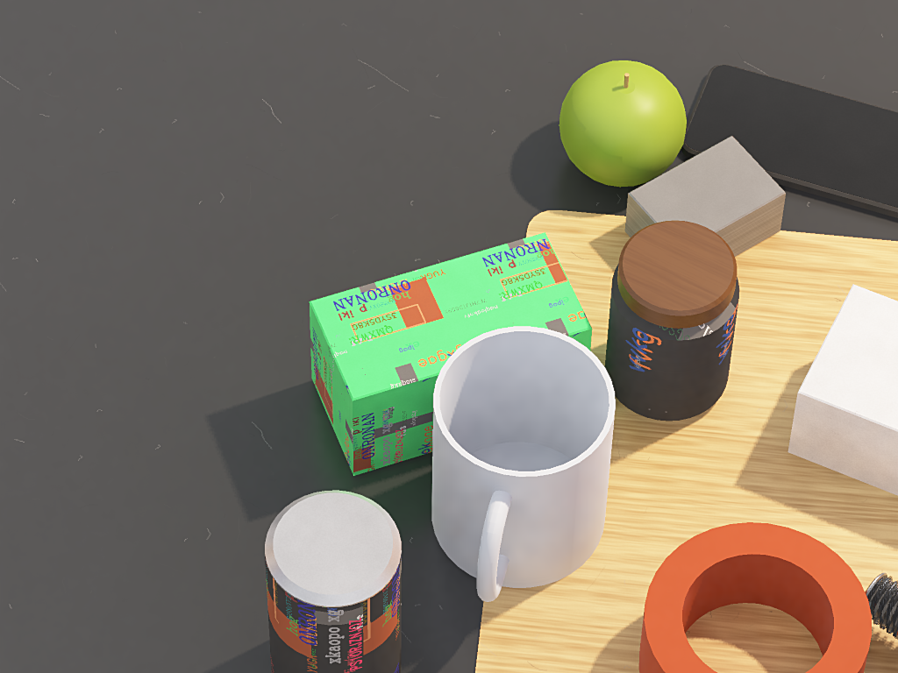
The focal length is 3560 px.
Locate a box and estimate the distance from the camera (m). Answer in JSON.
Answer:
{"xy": [416, 333], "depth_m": 1.850}

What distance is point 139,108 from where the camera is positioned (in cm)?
202.9

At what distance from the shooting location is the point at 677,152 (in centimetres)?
197.6

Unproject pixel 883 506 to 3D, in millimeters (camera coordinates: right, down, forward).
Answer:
(229, 89, 1878)

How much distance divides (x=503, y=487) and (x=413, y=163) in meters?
0.298

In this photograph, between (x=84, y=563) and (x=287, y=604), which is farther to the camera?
(x=84, y=563)

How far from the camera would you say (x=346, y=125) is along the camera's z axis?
2.023 m

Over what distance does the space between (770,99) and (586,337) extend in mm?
243

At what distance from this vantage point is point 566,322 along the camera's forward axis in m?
1.856

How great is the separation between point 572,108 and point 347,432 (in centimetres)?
23.7

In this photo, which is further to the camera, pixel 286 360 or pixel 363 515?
pixel 286 360

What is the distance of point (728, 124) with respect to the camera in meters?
2.016

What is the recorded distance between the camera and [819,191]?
1993mm

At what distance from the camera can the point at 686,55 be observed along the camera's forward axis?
2056mm

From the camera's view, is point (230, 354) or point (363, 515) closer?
point (363, 515)

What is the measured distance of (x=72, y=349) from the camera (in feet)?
6.336

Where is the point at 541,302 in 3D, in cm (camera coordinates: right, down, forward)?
(4.8, -1.8, 186.3)

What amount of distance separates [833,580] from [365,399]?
256 millimetres
